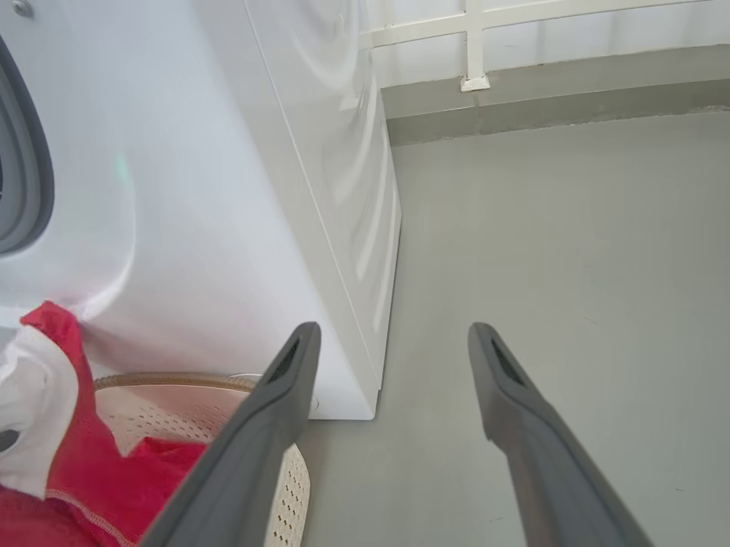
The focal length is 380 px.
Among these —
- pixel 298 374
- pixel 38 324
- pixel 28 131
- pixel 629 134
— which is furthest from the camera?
pixel 629 134

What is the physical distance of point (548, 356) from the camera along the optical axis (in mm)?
479

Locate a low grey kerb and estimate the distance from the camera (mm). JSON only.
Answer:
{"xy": [618, 99], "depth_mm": 890}

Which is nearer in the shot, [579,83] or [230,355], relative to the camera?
[230,355]

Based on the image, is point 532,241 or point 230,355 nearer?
point 230,355

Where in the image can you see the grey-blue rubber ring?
[36,175]

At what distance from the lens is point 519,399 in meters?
0.075

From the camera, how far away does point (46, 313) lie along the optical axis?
0.329m

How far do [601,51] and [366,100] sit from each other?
969 millimetres

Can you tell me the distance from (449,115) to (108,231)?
2.882 ft

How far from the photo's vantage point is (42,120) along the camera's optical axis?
0.796 ft

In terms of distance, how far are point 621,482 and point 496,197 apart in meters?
0.562

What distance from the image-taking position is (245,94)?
0.687 ft

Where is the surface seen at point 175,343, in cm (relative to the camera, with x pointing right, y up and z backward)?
(-18.4, -6.8, -36.3)

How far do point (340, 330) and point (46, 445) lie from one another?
9.44 inches

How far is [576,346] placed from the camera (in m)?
0.483

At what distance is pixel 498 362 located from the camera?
0.087m

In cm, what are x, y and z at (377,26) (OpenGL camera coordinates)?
(3.2, 64.1, -101.6)

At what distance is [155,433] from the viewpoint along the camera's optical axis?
0.448 metres
